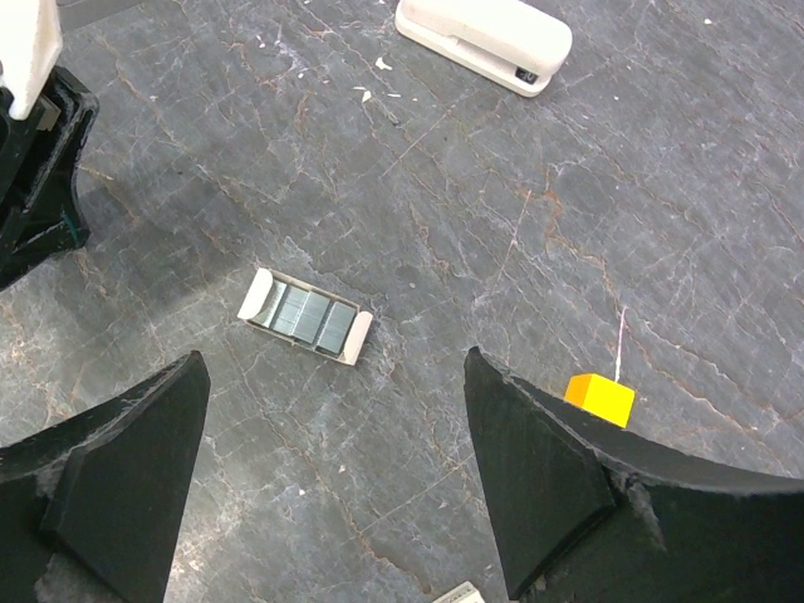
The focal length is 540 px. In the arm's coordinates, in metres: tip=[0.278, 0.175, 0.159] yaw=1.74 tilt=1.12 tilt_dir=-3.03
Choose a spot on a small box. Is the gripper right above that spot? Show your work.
Small box: pixel (596, 395)
Spot straight below the gripper: (306, 396)
Offset right in the image ≈ 0.151 m
Offset up in the image ≈ 0.000 m
Image right, in the arm's axes = (cos(yaw), sin(yaw)) = (cos(1.74), sin(1.74)) = (-0.168, 0.986)
Image up, in the arm's axes = (-sin(yaw), cos(yaw)) = (-0.986, -0.168)
Move = offset right × image right + offset up × image up = 0.151 × (-0.168, 0.986) + 0.000 × (-0.986, -0.168) = (-0.025, 0.149) m
New position = tip + move = (0.278, 0.175) + (-0.025, 0.149) = (0.253, 0.324) m
Distance to move = √((-0.025)² + 0.149²) = 0.151 m
Lined up (within 0.02 m)? 0.151 ≥ 0.02, so no
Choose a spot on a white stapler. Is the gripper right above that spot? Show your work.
White stapler: pixel (500, 37)
Spot straight below the gripper: (306, 396)
Offset right in the image ≈ 0.108 m
Offset up in the image ≈ 0.203 m
Image right, in the arm's axes = (cos(yaw), sin(yaw)) = (cos(1.74), sin(1.74)) = (-0.168, 0.986)
Image up, in the arm's axes = (-sin(yaw), cos(yaw)) = (-0.986, -0.168)
Move = offset right × image right + offset up × image up = 0.108 × (-0.168, 0.986) + 0.203 × (-0.986, -0.168) = (-0.218, 0.072) m
New position = tip + move = (0.278, 0.175) + (-0.218, 0.072) = (0.060, 0.247) m
Distance to move = √((-0.218)² + 0.072²) = 0.230 m
Lined up (within 0.02 m)? 0.230 ≥ 0.02, so no
